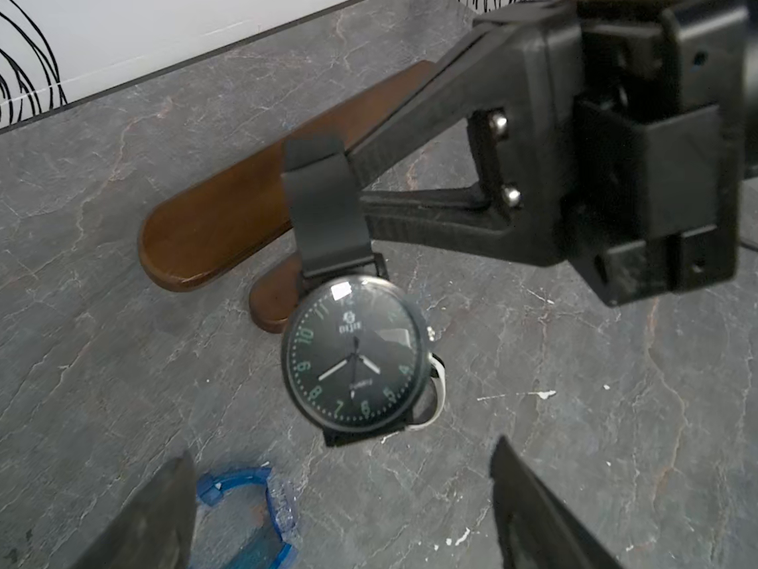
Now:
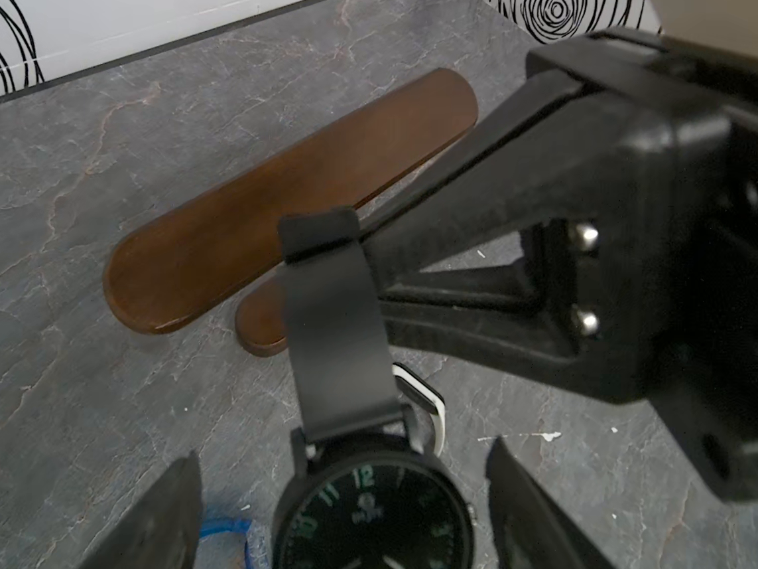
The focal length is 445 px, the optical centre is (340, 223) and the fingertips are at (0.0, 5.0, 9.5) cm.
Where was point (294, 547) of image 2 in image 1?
[297, 350]
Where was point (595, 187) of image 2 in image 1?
[497, 81]
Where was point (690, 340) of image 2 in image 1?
[585, 200]
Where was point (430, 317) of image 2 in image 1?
[400, 212]
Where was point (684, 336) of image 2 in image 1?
[581, 198]
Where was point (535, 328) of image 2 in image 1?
[481, 217]
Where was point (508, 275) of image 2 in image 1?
[467, 192]
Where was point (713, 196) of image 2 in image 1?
[579, 82]
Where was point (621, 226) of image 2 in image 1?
[520, 111]
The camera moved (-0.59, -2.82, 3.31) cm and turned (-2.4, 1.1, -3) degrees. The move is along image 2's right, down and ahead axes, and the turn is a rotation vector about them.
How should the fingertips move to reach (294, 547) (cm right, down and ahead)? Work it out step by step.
Match in image 1: (297, 350)
Lens distortion: small
Without the rotation = (297, 350) rotated by (2.4, -1.1, 3) degrees = (283, 328)
Parallax in y = 328 - 547 = -219 px
Pixels from centre = 328 - 223 = 105 px
Depth = (focal length * move down - pixels from centre * move ahead) / parallax = (445 * (-2.82) - 105 * 3.31) / (-219) = (-1254.9 - 347.55) / (-219) = -1602.45 / (-219) = 7.3 cm
Right of the camera: about -0.8 cm
Down from the camera: about 5.0 cm
From the fingertips = (right, down, depth) - fingertips = (-0.8, 5.0, 7.3) - (0.0, 5.0, 9.5) = (-0.8, 0.0, -2.2) cm
Would closing now pinch that exact spot? maybe
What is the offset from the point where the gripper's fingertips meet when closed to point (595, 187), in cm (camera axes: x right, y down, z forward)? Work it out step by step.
Match in image 1: (497, 81)
Lens distortion: small, but non-square pixels can throw off triangulation
Depth by eye: about 8.0 cm
Right of the camera = (x - centre x) * depth / focal length = (595 - 340) * 8.0 / 445 = 4.6 cm
Down from the camera = (y - centre y) * depth / focal length = (187 - 223) * 8.0 / 445 = -0.6 cm
From the fingertips = (right, down, depth) - fingertips = (4.6, -0.6, 8.0) - (0.0, 5.0, 9.5) = (4.6, -5.6, -1.5) cm
Would closing now pinch that exact spot? no
